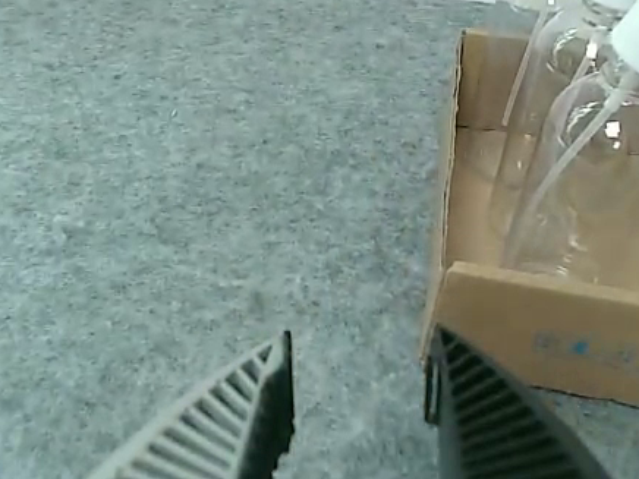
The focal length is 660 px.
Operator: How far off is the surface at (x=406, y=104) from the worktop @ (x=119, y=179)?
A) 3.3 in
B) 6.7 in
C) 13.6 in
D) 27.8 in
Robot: B) 6.7 in
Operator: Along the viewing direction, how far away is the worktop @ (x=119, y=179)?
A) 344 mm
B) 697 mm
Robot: A) 344 mm
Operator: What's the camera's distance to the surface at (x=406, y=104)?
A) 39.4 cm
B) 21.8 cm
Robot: A) 39.4 cm
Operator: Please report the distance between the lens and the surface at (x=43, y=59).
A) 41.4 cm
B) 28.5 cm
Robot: A) 41.4 cm
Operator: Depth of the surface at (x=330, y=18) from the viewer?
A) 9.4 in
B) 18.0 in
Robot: B) 18.0 in
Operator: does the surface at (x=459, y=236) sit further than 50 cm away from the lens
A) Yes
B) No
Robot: B) No
